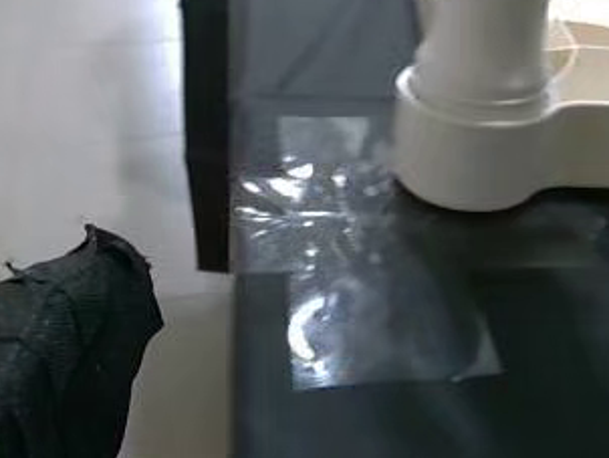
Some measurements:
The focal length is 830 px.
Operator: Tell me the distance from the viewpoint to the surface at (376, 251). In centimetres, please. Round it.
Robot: approx. 26 centimetres
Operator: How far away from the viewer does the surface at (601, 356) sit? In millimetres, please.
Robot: approx. 227 millimetres
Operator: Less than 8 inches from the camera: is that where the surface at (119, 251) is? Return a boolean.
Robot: true
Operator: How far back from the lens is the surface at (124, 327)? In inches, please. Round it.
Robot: approx. 4 inches
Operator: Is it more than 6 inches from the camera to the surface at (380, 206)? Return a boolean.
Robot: true
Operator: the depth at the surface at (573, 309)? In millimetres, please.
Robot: approx. 242 millimetres
